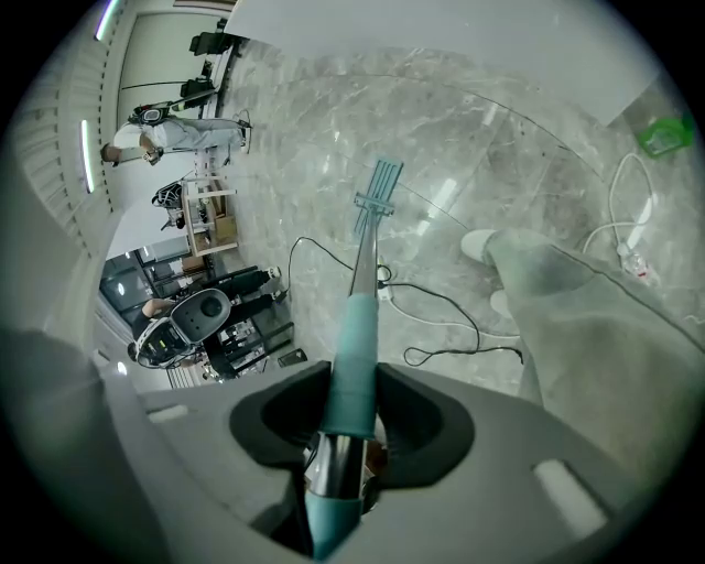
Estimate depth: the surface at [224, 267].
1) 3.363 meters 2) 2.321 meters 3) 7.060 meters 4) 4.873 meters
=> 2
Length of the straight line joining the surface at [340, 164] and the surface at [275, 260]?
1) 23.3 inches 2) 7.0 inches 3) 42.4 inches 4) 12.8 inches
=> 3
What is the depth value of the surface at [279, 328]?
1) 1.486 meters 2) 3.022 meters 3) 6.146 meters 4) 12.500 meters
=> 1
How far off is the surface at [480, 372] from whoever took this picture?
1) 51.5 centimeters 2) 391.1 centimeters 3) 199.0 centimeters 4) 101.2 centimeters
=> 1
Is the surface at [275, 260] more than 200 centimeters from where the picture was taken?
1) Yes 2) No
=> 2
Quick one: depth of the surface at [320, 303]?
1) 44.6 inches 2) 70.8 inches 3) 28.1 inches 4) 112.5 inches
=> 1
